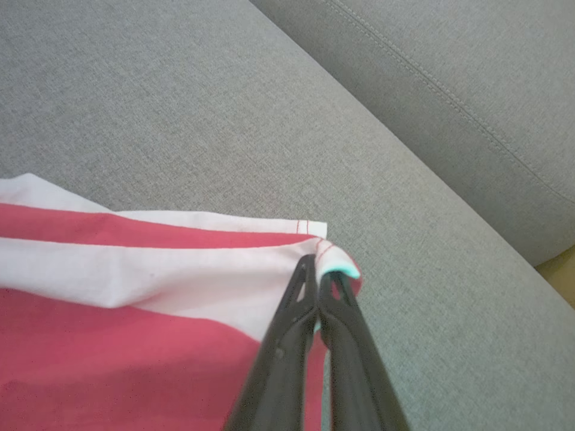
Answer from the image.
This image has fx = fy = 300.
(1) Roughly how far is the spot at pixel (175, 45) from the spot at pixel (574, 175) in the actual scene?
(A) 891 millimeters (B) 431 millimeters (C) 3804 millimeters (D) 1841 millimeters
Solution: B
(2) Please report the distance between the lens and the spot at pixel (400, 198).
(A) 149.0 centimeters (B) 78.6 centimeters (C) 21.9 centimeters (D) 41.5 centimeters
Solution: C
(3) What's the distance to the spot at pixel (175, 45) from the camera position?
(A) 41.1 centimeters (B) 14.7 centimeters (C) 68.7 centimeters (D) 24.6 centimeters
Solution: D
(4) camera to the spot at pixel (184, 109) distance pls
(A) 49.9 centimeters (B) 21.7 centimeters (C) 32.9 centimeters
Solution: B
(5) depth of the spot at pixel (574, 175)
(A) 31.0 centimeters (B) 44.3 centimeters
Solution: A
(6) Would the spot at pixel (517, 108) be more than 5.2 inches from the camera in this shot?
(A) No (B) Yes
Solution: B
